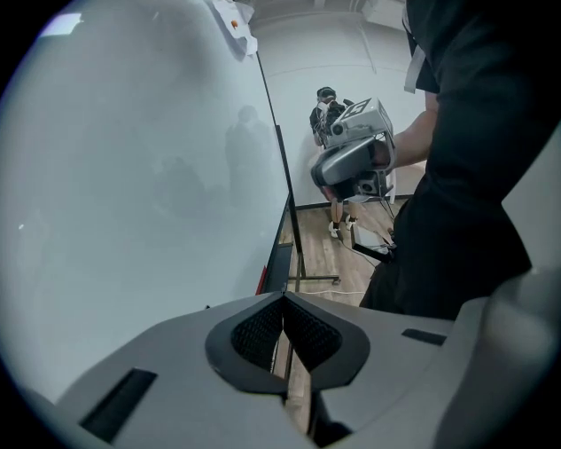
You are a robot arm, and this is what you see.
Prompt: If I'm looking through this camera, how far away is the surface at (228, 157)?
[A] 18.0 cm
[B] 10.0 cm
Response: A

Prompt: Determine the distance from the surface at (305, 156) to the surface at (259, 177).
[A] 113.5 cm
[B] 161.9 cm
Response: B

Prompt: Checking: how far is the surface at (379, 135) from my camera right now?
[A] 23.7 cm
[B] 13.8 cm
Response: B

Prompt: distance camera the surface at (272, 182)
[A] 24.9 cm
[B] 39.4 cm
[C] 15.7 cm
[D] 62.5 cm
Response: B

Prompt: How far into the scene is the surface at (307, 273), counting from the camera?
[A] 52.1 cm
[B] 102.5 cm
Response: B

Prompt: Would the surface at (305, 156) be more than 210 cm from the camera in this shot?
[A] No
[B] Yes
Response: A

